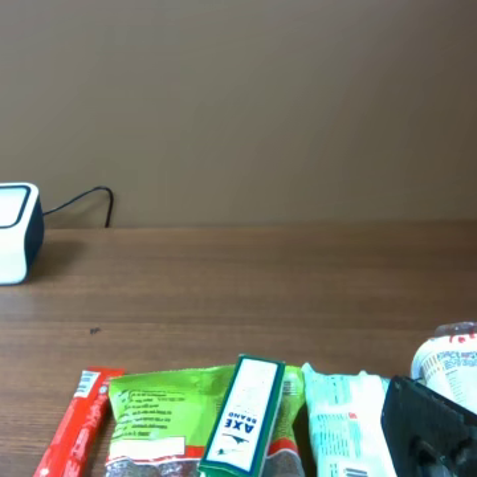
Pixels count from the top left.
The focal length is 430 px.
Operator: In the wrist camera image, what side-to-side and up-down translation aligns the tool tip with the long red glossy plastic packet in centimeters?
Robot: 6.7 cm to the left; 17.7 cm down.
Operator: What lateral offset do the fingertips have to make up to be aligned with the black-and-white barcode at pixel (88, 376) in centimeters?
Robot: 7.4 cm to the left.
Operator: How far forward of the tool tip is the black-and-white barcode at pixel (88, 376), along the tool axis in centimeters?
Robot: 20.0 cm.
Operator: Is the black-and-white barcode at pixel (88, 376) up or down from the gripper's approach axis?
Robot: Down.
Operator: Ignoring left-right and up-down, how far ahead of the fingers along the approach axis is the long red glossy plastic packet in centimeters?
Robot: 13.5 cm.
